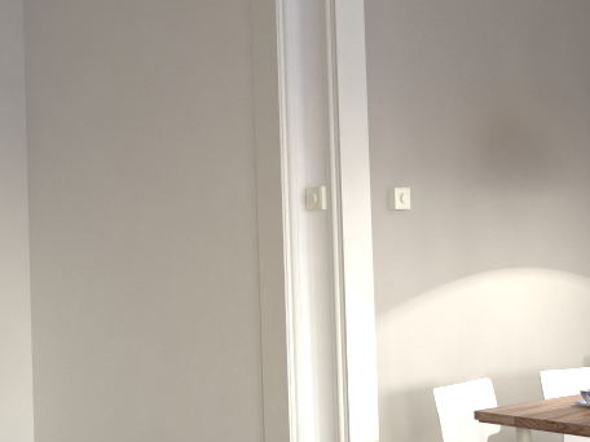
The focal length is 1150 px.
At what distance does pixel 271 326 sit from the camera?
14.0 ft

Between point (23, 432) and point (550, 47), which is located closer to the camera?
point (550, 47)

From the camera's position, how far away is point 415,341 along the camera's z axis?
4.65m

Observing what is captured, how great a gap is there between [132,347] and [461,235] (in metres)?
1.48

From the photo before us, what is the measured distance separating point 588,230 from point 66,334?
246 cm

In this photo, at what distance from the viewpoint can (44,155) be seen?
5.57 meters

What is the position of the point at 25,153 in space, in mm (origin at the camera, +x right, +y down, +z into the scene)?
(-1365, -345, 5708)

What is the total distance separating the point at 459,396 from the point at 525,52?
1645mm

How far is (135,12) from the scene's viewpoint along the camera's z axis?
16.2 feet

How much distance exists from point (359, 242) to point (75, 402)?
1871 millimetres

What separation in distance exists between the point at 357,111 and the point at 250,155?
0.44 m

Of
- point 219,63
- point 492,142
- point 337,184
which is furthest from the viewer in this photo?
point 492,142

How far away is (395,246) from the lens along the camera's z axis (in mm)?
4592

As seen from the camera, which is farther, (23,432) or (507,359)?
(23,432)

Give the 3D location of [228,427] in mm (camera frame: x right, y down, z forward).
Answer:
(-262, 806, 4495)

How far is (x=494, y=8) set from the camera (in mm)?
5040

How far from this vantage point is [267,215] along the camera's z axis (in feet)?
14.1

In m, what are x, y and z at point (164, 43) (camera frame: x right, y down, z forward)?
(-0.54, -0.75, 4.78)

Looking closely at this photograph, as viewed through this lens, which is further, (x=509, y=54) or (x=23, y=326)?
(x=23, y=326)

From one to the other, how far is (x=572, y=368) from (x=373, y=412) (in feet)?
4.59

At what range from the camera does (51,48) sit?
5513 millimetres

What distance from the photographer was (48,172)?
5.55 meters

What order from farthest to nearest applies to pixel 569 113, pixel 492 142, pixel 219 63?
pixel 569 113 → pixel 492 142 → pixel 219 63
